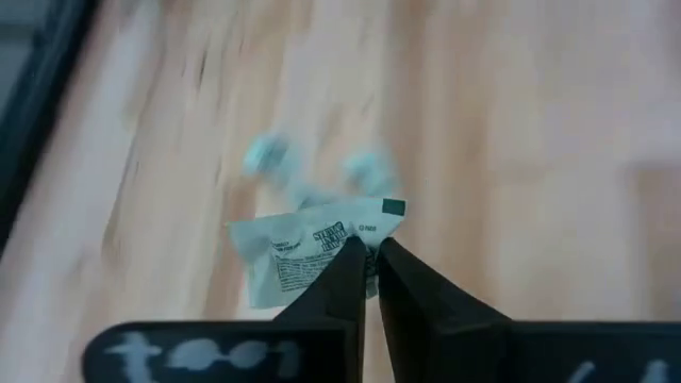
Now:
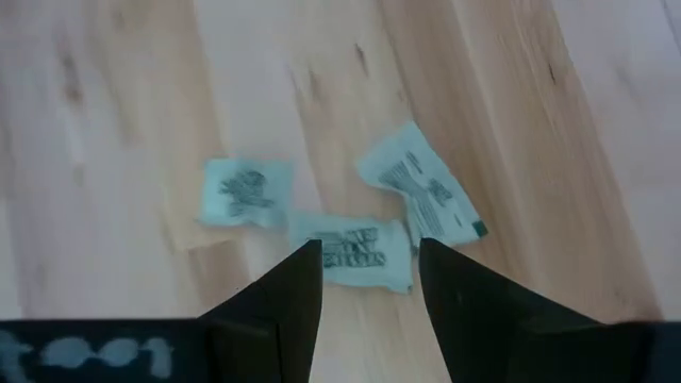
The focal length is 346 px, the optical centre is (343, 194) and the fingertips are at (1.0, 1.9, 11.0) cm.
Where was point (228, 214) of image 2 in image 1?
[256, 168]
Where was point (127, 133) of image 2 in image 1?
[218, 109]
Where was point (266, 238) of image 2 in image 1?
[272, 188]
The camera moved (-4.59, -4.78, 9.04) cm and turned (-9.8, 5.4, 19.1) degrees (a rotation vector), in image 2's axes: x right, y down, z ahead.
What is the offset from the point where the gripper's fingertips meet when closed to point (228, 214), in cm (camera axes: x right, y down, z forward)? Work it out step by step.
In image 1: (256, 168)
Lens distortion: small
Corrected for the turn = (256, 168) rotated by (9.8, -5.4, -19.1) degrees = (205, 144)
Disparity in y = 144 - 214 = -70 px
Pixels from centre = 144 - 194 = -50 px
Depth = (focal length * move down - pixels from centre * move ahead) / disparity = (346 * (-4.78) - (-50) * 9.04) / (-70) = (-1653.88 - (-452)) / (-70) = -1201.88 / (-70) = 17.2 cm
Right of the camera = (x - centre x) * depth / focal length = (228 - 343) * 17.2 / 346 = -5.7 cm
Down from the camera = (y - centre y) * depth / focal length = (214 - 194) * 17.2 / 346 = 1.0 cm
From the fingertips = (right, down, depth) - fingertips = (-5.7, 1.0, 17.2) - (1.0, 1.9, 11.0) = (-6.7, -0.9, 6.2) cm
Between the fingers? no
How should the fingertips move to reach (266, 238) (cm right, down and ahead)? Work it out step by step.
In image 1: (272, 188)
Lens distortion: small
Corrected for the turn = (272, 188) rotated by (9.8, -5.4, -19.1) degrees = (229, 158)
Disparity in y = 158 - 238 = -80 px
Pixels from centre = 158 - 194 = -36 px
Depth = (focal length * move down - pixels from centre * move ahead) / disparity = (346 * (-4.78) - (-36) * 9.04) / (-80) = (-1653.88 - (-325.44)) / (-80) = -1328.44 / (-80) = 16.6 cm
Right of the camera = (x - centre x) * depth / focal length = (266 - 343) * 16.6 / 346 = -3.7 cm
Down from the camera = (y - centre y) * depth / focal length = (238 - 194) * 16.6 / 346 = 2.1 cm
From the fingertips = (right, down, depth) - fingertips = (-3.7, 2.1, 16.6) - (1.0, 1.9, 11.0) = (-4.7, 0.2, 5.6) cm
Between the fingers? no
